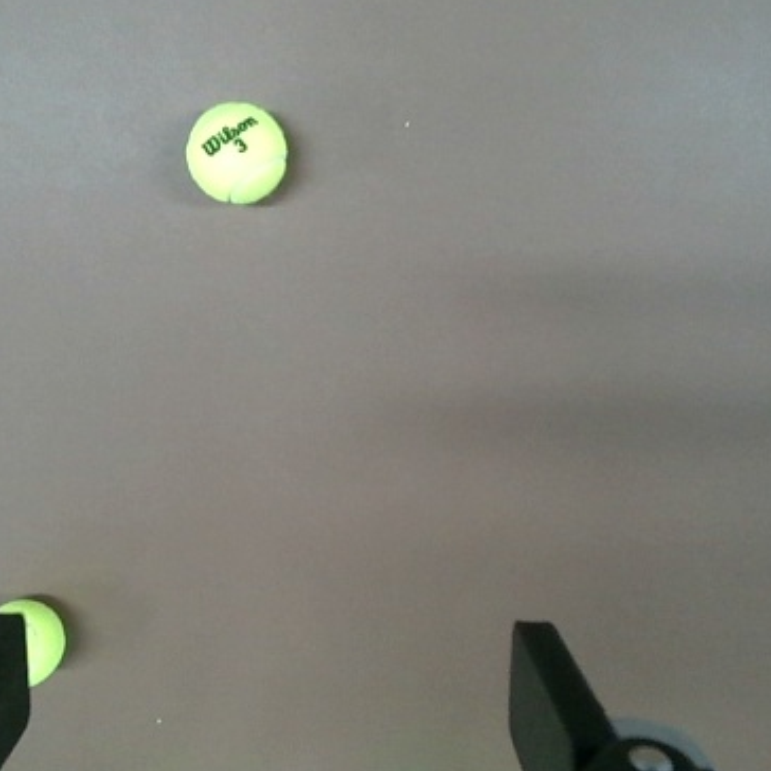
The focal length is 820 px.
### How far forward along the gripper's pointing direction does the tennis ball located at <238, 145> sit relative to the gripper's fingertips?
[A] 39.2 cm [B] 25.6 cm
A

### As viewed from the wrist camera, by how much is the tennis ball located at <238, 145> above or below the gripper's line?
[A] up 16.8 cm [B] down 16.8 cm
A

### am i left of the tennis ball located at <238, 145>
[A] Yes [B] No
B

